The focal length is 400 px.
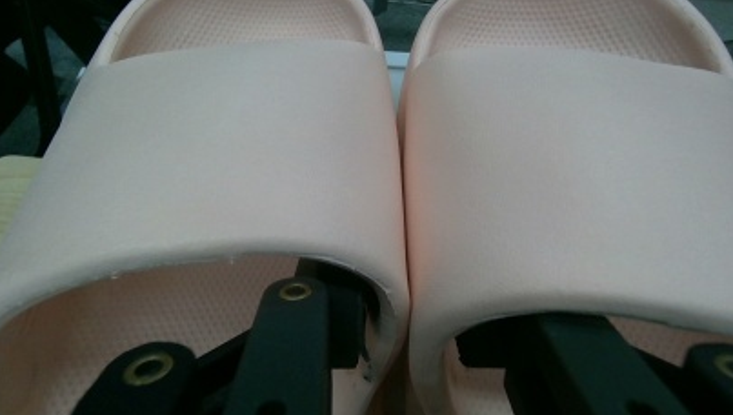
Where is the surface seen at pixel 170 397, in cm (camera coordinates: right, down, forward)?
(-2.7, 2.6, 5.3)

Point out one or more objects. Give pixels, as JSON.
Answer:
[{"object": "pink slippers", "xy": [566, 172]}]

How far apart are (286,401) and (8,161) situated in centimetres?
46.9

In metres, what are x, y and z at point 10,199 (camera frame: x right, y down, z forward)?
(-0.324, -0.007, 0.358)

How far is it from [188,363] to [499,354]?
0.06m

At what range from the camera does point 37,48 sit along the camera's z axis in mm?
1145

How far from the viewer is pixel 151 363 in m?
0.06

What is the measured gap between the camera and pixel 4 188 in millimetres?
362

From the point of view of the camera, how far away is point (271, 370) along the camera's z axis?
0.06 meters

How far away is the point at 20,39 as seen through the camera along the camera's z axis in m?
1.14

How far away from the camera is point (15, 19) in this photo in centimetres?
110.9

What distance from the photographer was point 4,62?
1.10m

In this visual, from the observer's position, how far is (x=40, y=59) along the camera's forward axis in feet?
3.80

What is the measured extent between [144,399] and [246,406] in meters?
0.01
